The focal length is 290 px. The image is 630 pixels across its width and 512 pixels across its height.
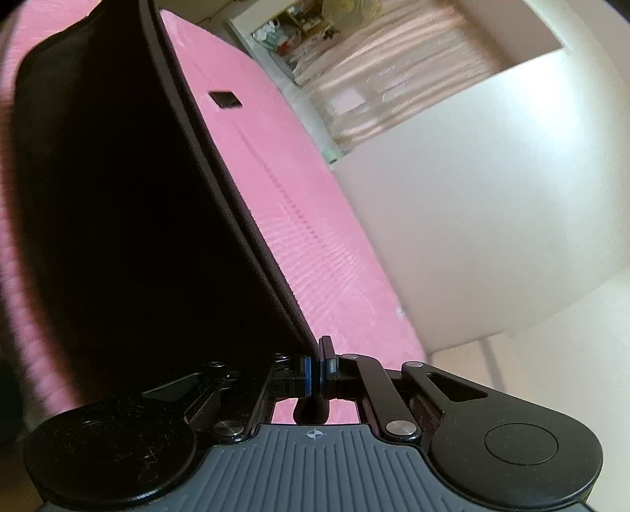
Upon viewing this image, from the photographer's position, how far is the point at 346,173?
1.289 meters

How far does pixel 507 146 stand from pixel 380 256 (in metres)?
0.777

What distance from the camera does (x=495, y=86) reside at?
0.920 meters

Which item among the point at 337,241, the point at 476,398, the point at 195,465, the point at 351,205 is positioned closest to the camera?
the point at 195,465

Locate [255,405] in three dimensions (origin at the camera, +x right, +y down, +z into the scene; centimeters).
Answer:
(-1.6, 3.2, 6.6)

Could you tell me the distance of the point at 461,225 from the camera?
3.731 feet

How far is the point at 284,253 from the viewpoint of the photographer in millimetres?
593

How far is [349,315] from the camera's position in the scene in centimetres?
72.9

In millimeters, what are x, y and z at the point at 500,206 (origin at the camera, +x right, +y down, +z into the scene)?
(767, -290, 1049)

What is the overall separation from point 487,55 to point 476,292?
5.801 ft

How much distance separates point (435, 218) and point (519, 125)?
1.962 ft

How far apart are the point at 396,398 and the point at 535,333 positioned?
142.4 centimetres

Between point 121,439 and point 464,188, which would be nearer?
point 121,439

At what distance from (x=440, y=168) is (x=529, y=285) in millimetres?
654

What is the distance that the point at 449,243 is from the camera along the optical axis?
117.8cm

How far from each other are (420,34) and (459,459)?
246.7 centimetres

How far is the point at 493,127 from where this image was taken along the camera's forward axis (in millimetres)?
975

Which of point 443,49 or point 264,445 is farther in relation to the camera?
point 443,49

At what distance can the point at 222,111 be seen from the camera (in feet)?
2.123

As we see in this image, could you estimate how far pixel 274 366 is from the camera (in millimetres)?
94

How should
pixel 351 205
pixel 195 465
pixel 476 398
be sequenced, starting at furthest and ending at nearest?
pixel 351 205, pixel 476 398, pixel 195 465

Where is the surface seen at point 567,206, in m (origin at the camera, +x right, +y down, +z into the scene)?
(1.072, -0.296, 0.905)

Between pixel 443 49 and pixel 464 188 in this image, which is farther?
pixel 443 49
